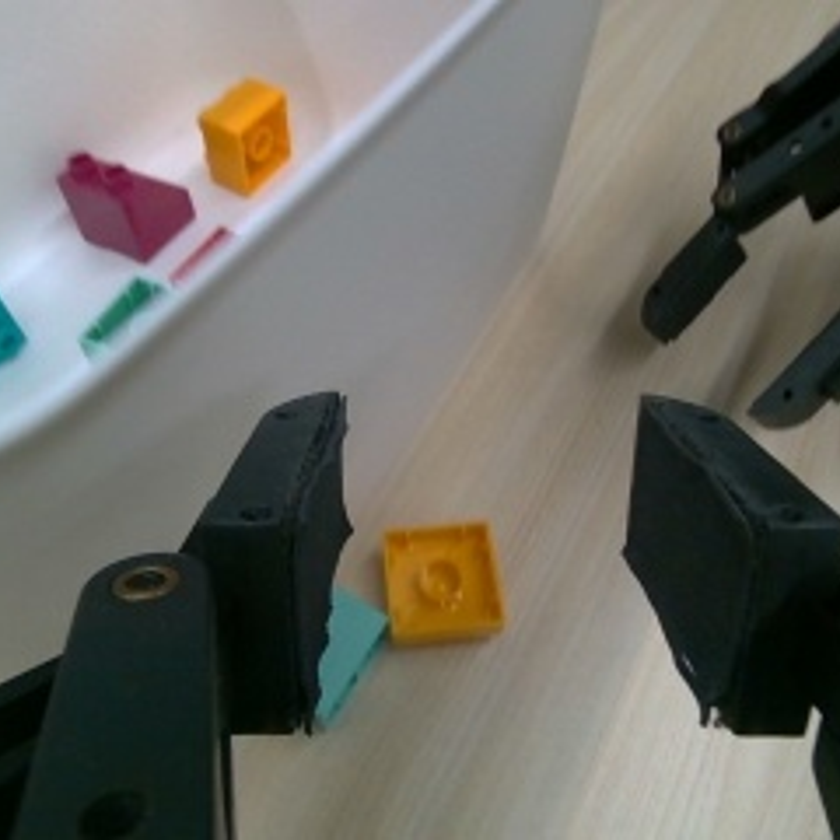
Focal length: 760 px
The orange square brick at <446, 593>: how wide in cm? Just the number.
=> 3.2
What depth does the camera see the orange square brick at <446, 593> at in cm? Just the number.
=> 21.7
